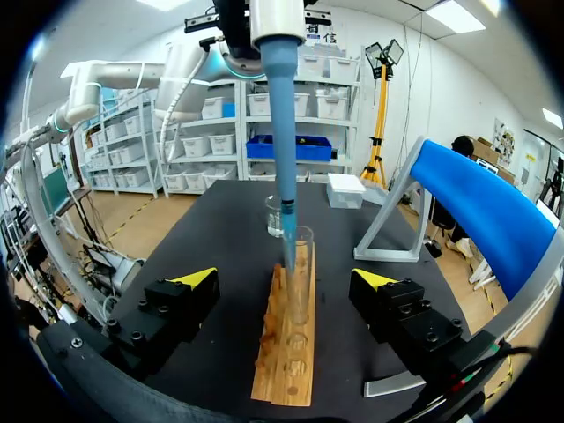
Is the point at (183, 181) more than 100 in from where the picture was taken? no
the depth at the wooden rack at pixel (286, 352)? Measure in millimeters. 142
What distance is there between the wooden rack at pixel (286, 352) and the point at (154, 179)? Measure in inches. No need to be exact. 110
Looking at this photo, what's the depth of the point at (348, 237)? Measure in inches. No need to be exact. 17
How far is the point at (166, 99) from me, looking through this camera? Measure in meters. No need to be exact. 0.23
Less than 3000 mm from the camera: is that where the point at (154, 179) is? yes
